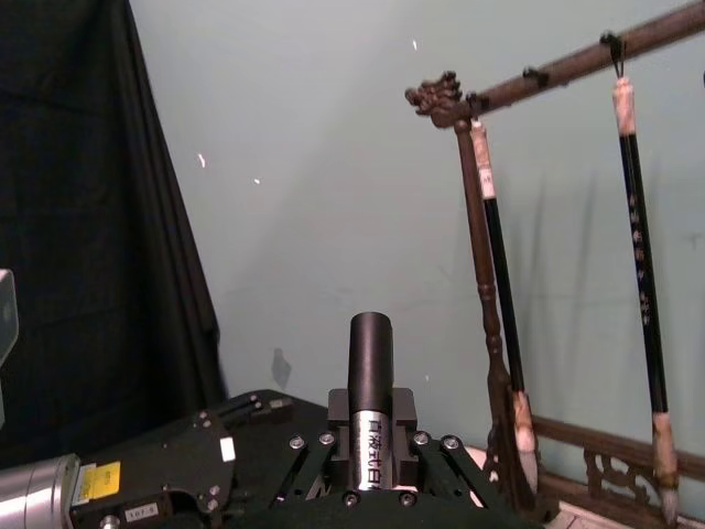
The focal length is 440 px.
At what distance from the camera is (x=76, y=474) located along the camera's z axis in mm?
267

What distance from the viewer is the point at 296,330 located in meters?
0.693

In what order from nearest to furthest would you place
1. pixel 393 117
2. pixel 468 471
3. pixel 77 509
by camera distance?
1. pixel 468 471
2. pixel 77 509
3. pixel 393 117

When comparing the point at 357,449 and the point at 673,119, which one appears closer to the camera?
the point at 357,449

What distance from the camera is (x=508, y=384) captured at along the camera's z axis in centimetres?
31.0

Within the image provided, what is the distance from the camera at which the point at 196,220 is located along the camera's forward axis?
0.897 meters

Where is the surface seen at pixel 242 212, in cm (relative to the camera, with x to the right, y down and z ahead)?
(-18.5, -9.1, 74.8)

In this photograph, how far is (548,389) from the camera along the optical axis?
15.79 inches

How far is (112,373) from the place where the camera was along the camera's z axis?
0.789 metres

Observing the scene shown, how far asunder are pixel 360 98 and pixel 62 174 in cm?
58.5

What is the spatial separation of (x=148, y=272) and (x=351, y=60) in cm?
58.8

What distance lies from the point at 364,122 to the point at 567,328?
1.032 ft

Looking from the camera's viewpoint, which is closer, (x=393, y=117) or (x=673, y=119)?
(x=673, y=119)

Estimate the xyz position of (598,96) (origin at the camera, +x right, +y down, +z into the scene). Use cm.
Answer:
(19.1, -13.0, 33.1)

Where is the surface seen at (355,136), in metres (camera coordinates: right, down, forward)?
(0.006, -0.156, 0.526)

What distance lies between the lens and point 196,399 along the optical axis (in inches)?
33.01

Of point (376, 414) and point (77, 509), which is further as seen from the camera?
point (77, 509)

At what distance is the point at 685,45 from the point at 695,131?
58mm

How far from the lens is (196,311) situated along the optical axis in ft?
2.824

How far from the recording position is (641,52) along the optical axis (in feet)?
0.731

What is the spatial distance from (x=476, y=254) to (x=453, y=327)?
0.585ft

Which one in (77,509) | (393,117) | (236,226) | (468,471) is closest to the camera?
(468,471)

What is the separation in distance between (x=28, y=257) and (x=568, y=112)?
807 mm
